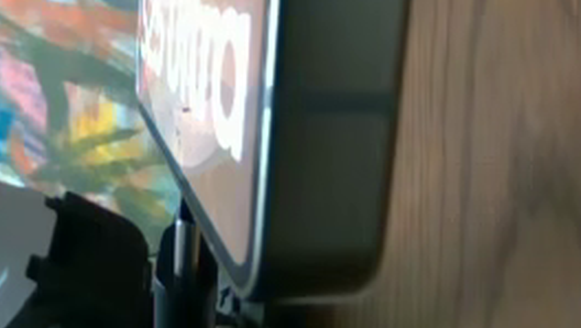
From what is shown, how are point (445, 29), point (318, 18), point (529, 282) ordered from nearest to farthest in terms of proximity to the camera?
point (318, 18) < point (529, 282) < point (445, 29)

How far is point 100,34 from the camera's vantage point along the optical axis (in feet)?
3.46

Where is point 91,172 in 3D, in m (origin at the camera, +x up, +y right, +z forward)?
(-0.018, -0.386, 1.345)

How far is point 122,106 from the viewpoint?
3.890 feet

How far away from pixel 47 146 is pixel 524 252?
43.55 inches

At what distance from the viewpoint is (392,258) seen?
1.353ft

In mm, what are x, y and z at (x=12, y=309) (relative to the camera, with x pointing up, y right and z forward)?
(-74, -140, 345)

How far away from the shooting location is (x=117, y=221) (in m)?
0.40

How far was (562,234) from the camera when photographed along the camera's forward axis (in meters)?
0.32

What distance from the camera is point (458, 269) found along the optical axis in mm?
365

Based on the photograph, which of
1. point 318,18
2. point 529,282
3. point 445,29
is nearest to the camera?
point 318,18

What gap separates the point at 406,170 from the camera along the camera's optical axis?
437mm

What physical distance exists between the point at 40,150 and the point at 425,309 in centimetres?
107.9

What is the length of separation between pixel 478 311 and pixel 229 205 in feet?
1.02

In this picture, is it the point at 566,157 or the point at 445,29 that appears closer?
the point at 566,157

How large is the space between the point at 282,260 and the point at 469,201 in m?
0.34

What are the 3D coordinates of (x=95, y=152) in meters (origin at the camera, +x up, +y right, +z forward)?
(0.020, -0.363, 1.293)

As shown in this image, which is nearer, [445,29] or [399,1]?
[399,1]

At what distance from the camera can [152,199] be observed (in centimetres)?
139.1

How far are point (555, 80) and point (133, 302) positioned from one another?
0.780ft

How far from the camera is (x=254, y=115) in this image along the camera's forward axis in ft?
0.15
